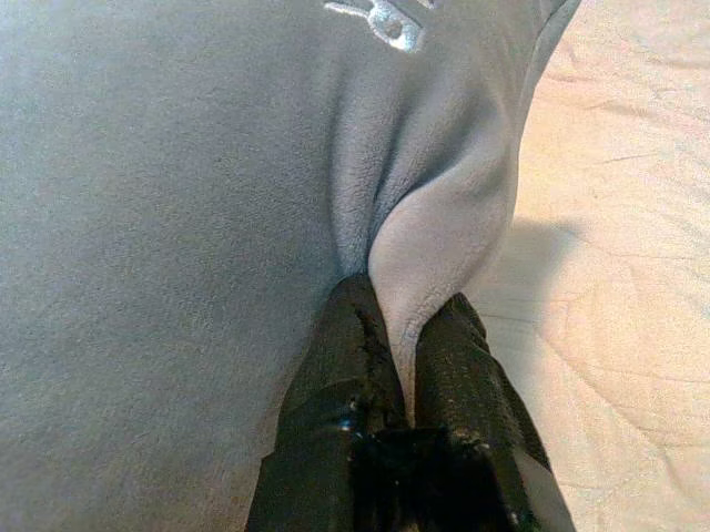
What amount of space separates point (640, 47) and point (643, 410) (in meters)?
0.56

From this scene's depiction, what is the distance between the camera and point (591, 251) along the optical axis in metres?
0.33

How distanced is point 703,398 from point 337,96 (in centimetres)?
24.5

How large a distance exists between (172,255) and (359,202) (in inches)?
1.55

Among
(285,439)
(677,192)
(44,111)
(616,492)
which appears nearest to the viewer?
(285,439)

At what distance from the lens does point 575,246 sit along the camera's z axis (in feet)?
1.11

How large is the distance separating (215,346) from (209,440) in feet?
0.06

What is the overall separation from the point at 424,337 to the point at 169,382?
4.6 cm

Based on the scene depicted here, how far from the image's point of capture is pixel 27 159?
82 mm

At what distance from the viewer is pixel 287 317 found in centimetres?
9.1

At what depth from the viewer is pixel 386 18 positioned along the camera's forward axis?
0.352 feet

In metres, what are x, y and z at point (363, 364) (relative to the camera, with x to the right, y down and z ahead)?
(0.001, 0.015, 0.066)

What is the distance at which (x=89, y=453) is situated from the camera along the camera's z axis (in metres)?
0.07

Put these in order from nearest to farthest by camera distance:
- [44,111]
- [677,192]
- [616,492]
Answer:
1. [44,111]
2. [616,492]
3. [677,192]

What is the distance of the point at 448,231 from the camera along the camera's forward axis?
3.58 inches

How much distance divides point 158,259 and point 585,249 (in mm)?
327

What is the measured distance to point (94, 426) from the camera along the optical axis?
75 millimetres

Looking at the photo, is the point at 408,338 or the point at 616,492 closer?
the point at 408,338

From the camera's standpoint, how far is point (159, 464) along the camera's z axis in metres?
0.08

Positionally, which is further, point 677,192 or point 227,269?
point 677,192

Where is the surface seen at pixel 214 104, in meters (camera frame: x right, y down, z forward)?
(-0.029, -0.033, 0.093)

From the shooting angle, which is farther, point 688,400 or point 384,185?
point 688,400

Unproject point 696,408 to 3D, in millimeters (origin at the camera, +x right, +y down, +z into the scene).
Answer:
(172, 73, 225)
